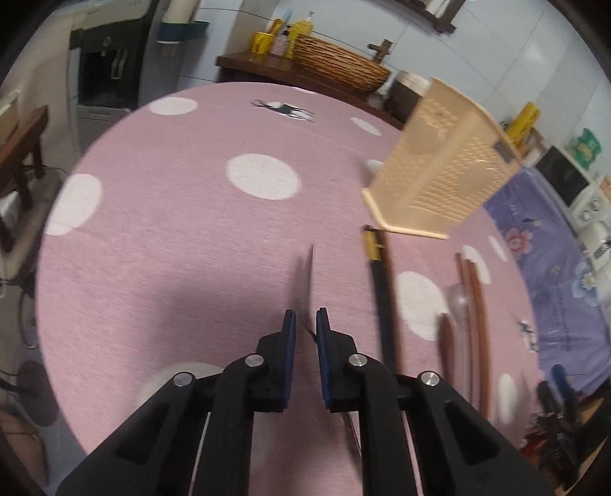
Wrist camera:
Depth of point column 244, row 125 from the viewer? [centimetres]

25 centimetres

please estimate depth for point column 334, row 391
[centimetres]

7 centimetres

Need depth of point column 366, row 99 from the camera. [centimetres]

66 centimetres

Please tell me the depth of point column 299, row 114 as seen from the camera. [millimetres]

334 millimetres

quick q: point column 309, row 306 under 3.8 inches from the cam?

nope

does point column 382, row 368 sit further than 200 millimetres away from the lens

nope

